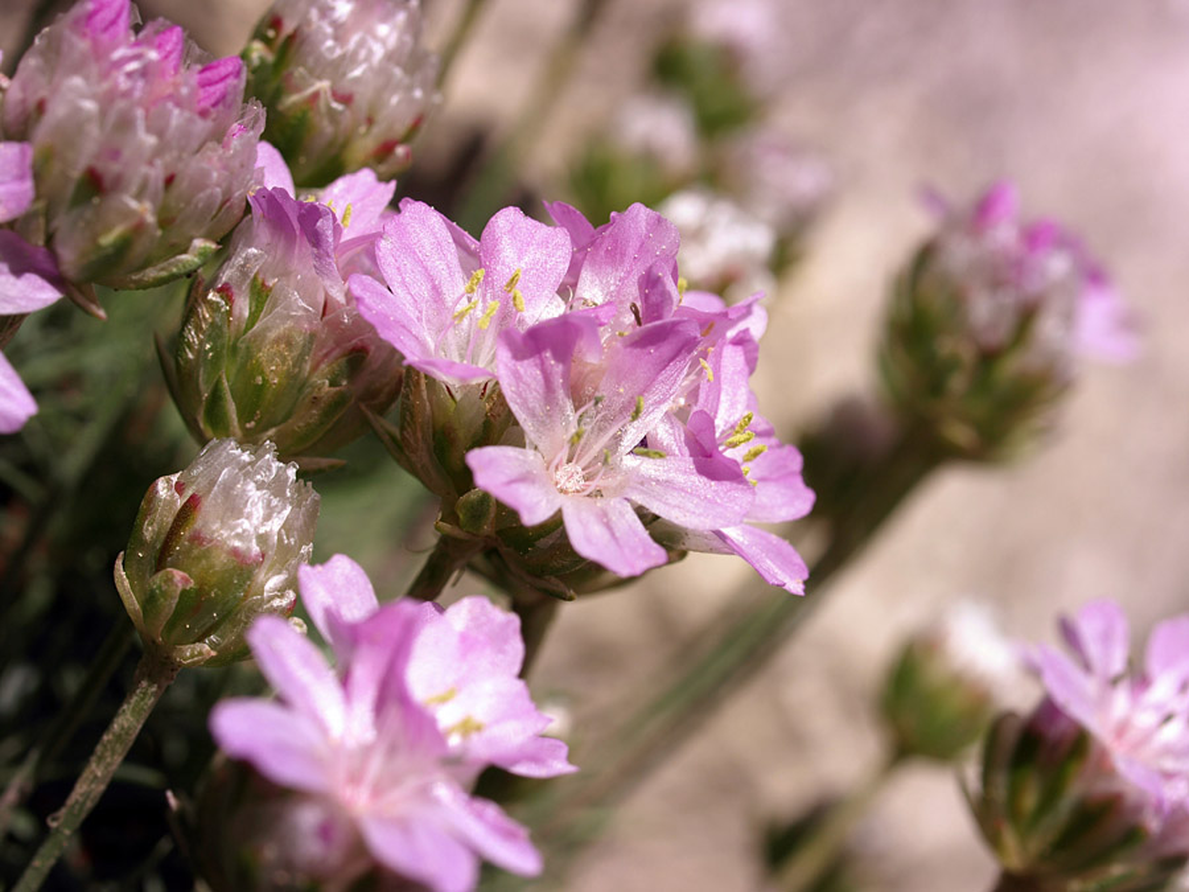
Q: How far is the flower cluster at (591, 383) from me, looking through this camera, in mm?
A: 69
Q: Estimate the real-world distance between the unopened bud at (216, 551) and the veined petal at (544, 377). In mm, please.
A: 14
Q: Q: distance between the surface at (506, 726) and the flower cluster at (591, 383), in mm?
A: 14
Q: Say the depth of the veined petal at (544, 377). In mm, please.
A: 66
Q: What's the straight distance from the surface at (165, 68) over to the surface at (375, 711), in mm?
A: 25
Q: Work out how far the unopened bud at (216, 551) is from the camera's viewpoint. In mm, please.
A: 67
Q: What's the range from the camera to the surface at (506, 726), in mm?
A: 63
